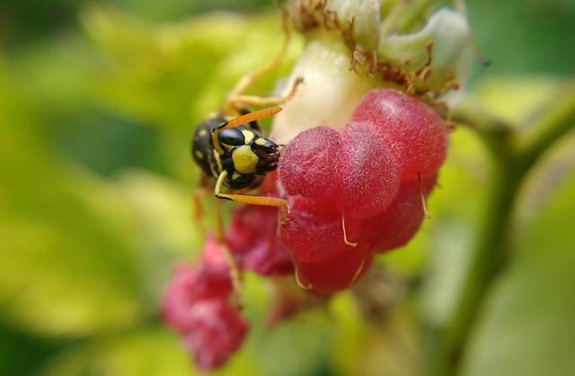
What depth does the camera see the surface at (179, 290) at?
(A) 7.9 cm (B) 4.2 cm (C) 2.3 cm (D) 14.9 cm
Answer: (A)
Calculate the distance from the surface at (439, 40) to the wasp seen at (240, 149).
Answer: 1.3 cm.
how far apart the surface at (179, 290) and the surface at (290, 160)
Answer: 2.2 cm.
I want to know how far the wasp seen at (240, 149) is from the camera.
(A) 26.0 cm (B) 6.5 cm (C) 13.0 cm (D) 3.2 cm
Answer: (B)
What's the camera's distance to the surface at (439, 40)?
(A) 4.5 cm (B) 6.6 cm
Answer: (B)
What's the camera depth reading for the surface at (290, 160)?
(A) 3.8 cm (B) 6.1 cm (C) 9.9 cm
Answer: (B)
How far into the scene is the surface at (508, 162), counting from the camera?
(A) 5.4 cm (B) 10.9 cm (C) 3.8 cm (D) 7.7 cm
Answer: (D)
